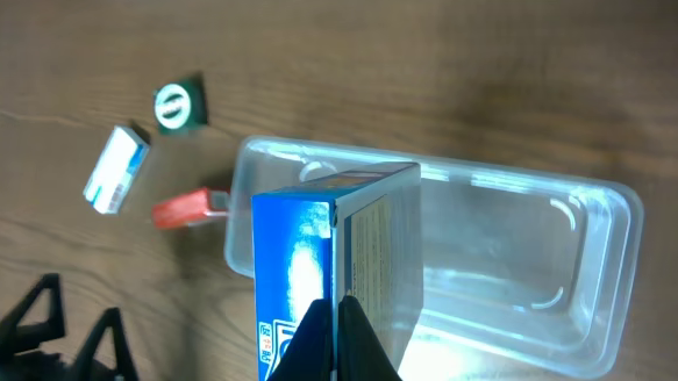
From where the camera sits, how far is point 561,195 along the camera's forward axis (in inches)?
13.46

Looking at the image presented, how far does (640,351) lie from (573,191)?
0.143m

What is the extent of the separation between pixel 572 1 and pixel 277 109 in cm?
31.7

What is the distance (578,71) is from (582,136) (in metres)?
0.059

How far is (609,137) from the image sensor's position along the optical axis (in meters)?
0.328

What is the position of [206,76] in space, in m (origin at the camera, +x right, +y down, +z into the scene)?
(-0.177, -0.153, 0.499)

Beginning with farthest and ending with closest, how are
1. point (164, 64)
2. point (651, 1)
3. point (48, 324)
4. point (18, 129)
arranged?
point (18, 129)
point (164, 64)
point (48, 324)
point (651, 1)

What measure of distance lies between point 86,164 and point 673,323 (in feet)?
2.453

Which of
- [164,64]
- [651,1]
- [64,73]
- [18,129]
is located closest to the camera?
[651,1]

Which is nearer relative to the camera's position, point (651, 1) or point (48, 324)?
point (651, 1)

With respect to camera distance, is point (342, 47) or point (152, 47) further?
point (152, 47)

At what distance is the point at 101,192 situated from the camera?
0.540 meters

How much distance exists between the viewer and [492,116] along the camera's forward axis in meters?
0.364

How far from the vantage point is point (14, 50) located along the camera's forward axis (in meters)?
0.669

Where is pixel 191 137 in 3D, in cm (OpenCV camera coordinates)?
(-20.0, -7.2, 50.8)

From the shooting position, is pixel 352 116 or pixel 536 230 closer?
pixel 536 230

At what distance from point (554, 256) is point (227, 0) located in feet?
1.580

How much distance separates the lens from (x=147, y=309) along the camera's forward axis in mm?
539

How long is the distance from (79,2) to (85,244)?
0.393 m

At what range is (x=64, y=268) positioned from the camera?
2.007 ft

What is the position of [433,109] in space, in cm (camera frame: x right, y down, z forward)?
(9.6, -8.3, 38.6)

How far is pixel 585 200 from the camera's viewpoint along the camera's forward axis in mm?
335

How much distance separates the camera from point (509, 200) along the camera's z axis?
358 mm
